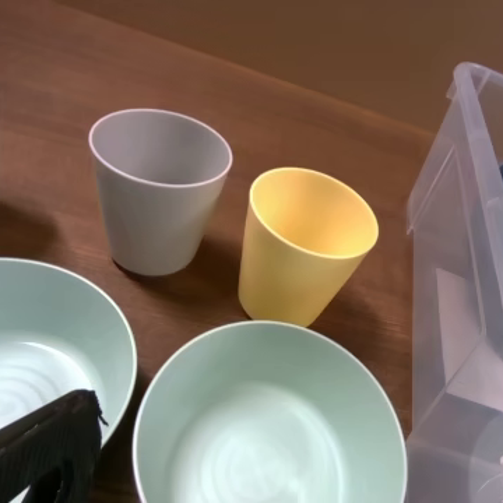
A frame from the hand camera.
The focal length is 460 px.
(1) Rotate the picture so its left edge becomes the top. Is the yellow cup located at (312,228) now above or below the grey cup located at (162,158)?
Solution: Below.
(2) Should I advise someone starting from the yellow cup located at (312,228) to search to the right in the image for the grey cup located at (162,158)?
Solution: No.
